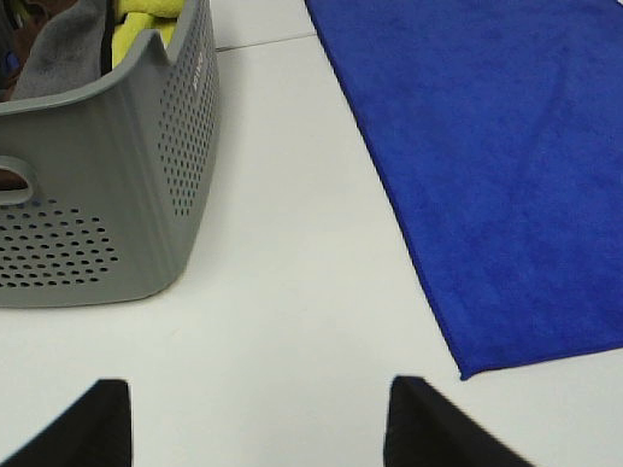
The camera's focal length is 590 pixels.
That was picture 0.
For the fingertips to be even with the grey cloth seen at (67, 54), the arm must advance 40.7 centimeters.
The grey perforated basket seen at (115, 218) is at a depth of 38.5 centimeters.
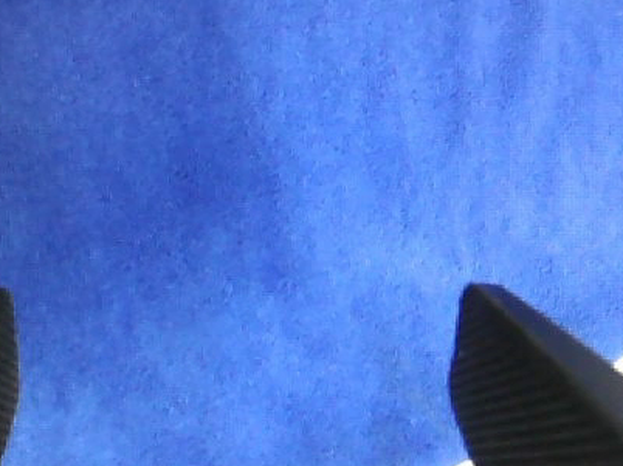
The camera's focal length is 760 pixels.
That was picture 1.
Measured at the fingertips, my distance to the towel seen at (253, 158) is 7.8 centimeters.
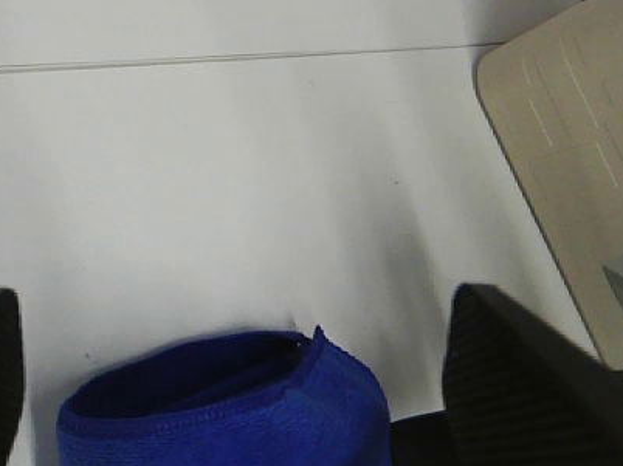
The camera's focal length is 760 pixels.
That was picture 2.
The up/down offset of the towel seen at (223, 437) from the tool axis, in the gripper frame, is 11.9 centimeters down.
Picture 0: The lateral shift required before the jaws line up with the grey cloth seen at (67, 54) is 14.5 centimeters to the left.
